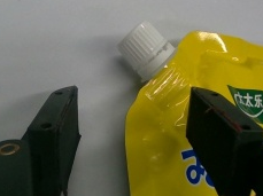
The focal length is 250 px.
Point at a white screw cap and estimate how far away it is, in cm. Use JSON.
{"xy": [145, 49], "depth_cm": 11.7}
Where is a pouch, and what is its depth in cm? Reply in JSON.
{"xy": [163, 173], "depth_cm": 10.0}
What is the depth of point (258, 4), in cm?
20.7
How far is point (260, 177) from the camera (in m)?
0.065
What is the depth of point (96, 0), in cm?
14.6
